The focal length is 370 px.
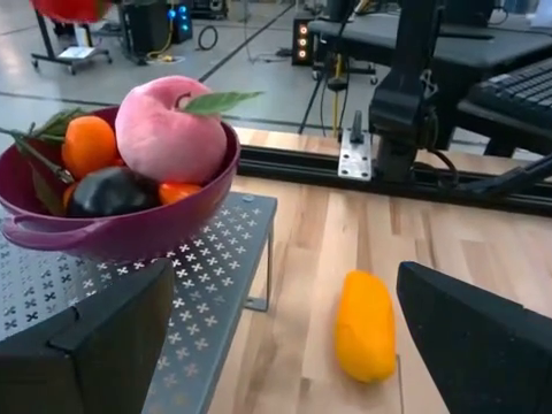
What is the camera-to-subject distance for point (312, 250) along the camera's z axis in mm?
471

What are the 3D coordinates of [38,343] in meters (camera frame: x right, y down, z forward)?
(-0.039, 0.022, 0.058)

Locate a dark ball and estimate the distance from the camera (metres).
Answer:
[113,190], 0.212 metres

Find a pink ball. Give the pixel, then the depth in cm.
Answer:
[175,128], 22.0 cm

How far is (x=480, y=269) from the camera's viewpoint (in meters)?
0.455

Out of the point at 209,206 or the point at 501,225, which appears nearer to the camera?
the point at 209,206

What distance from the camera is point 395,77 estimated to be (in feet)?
1.619

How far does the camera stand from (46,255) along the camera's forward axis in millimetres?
249

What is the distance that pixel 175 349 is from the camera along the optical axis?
7.82 inches

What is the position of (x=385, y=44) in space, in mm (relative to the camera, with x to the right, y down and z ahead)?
(235, -350, 818)

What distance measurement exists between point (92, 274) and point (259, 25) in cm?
571.2

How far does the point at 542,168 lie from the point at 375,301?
13.59 inches

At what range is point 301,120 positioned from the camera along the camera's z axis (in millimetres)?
2980

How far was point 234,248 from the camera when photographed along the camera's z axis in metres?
0.267

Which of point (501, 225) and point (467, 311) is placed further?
point (501, 225)

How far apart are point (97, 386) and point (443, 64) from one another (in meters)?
0.811

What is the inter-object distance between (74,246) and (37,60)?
15.883ft

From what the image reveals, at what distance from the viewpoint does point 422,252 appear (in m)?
0.476

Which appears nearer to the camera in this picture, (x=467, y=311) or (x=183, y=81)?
(x=467, y=311)
